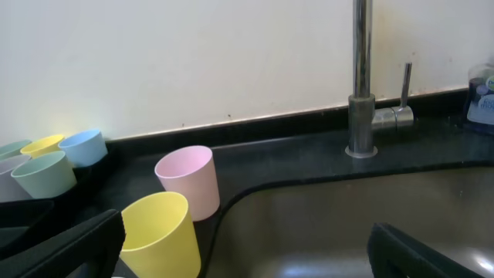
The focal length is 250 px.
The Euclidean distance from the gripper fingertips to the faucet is 34.2 cm.
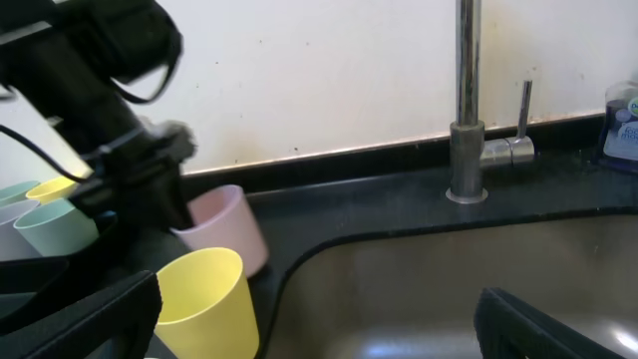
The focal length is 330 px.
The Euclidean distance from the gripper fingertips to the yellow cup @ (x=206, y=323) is 15.4 cm.
